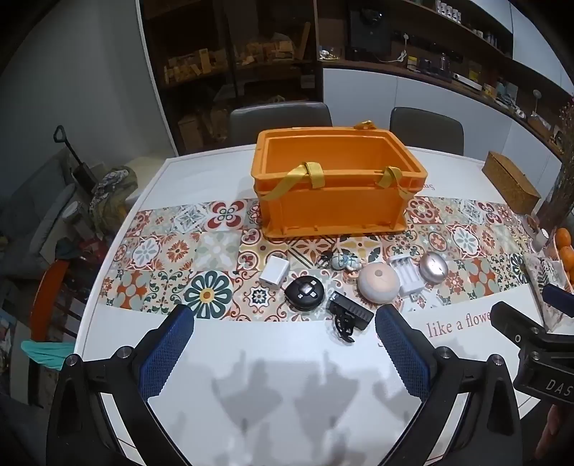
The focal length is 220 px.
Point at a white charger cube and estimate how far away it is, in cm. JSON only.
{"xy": [274, 270], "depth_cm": 35.8}
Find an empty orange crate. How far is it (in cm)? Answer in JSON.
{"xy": [334, 201], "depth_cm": 35.8}
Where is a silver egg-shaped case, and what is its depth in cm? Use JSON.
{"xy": [433, 267], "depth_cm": 32.6}
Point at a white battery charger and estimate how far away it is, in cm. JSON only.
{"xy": [407, 274], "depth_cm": 34.6}
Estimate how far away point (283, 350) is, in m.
0.296
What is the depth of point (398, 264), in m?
0.361
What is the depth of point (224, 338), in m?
0.311
